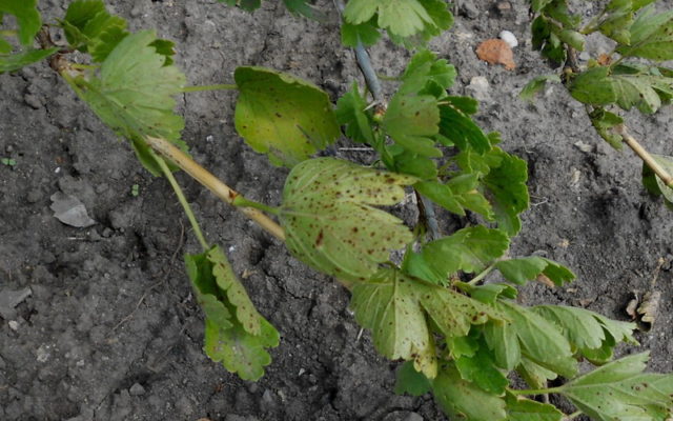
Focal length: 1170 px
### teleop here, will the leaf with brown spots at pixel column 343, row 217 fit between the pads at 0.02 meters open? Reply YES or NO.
NO.

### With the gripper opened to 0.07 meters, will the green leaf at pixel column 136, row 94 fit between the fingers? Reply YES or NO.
YES.

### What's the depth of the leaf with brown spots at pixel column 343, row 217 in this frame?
Roughly 0.425 meters.

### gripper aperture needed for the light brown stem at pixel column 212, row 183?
Roughly 0.005 meters.

